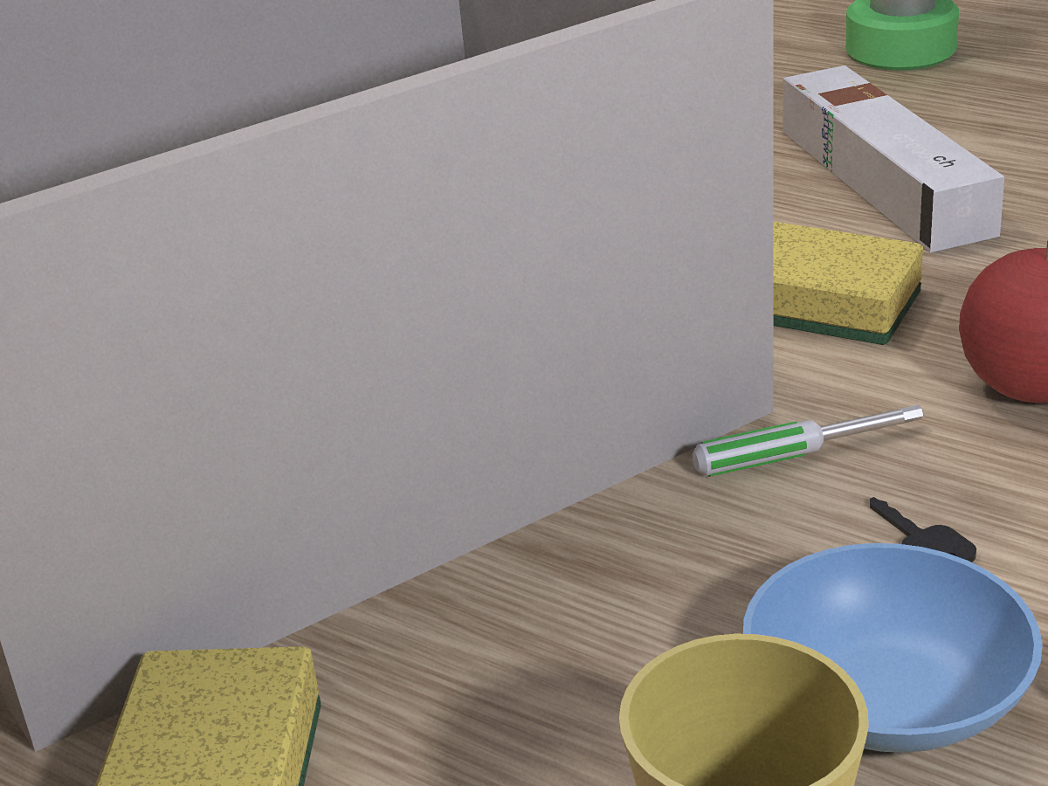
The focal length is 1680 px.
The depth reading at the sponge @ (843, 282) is 87.5 centimeters.
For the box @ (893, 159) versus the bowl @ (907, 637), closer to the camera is the bowl.
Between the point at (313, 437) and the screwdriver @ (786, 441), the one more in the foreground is the point at (313, 437).
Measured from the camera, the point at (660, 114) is 71.0 centimeters away.
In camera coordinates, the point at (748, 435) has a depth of 78.6 centimeters.
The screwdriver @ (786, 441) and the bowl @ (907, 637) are 13.7 centimeters apart.
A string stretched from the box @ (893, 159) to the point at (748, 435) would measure 26.6 centimeters.
